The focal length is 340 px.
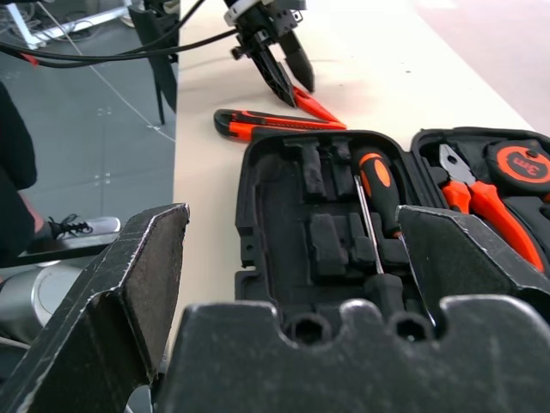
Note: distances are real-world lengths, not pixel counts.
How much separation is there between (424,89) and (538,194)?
0.193 meters

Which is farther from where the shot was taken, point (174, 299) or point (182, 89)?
point (182, 89)

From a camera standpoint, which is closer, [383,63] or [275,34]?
[275,34]

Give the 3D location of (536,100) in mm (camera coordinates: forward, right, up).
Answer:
(397, 308, 120)

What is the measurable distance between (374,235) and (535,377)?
21.3cm

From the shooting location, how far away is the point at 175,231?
9.0 cm

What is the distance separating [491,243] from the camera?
0.219 feet

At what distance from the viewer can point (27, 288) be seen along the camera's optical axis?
1.165 feet

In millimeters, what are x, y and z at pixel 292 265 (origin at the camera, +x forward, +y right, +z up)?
(248, 14, -45)

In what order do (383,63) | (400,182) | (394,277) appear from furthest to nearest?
1. (383,63)
2. (400,182)
3. (394,277)

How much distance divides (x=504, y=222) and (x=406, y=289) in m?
0.096

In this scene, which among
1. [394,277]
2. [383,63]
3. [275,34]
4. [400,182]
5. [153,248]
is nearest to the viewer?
[153,248]

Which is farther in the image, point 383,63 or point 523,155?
point 383,63

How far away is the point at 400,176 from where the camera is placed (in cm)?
28.4

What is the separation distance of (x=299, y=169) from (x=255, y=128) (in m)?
0.067

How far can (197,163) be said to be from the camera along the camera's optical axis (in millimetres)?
328

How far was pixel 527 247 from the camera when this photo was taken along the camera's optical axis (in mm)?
236

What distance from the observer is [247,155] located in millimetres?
291

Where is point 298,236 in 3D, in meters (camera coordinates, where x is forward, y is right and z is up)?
(0.264, 0.020, -0.025)

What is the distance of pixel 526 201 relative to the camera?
26.7 cm

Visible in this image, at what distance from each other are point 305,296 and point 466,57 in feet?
1.402

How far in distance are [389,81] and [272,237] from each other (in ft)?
0.915

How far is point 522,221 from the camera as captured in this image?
0.255 metres
